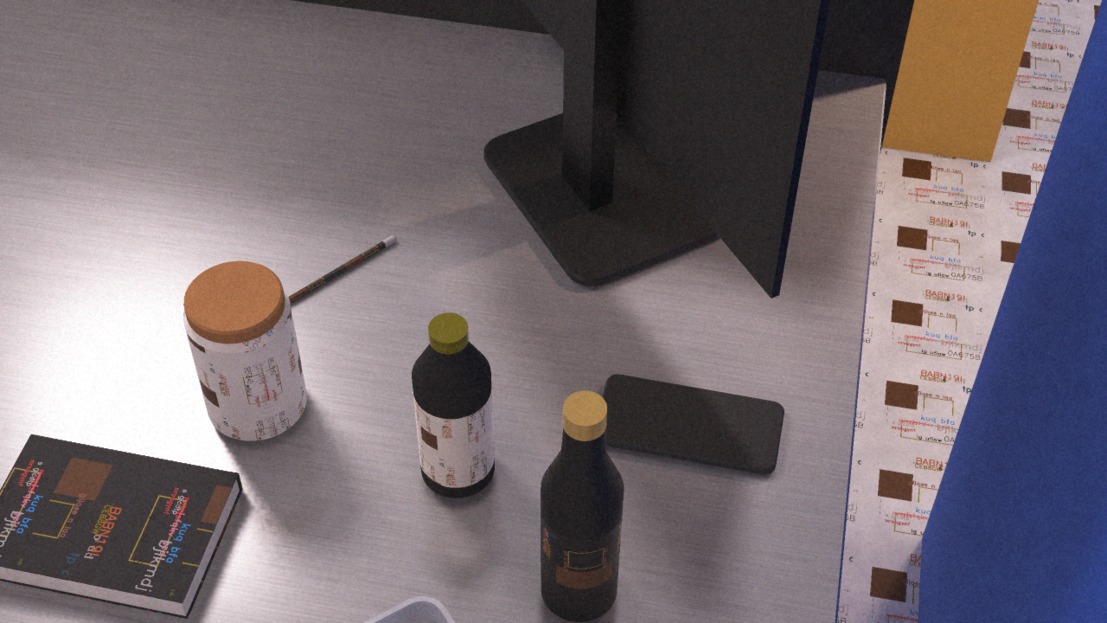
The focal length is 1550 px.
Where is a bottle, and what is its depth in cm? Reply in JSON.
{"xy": [453, 410], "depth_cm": 118.6}
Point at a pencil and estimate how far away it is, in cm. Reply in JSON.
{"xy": [342, 268], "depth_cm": 143.5}
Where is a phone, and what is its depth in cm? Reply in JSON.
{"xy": [693, 424], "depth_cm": 131.6}
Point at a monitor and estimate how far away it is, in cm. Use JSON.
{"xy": [688, 112], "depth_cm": 127.4}
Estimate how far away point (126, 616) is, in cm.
120.0
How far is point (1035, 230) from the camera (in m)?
1.700
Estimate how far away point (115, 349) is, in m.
1.378
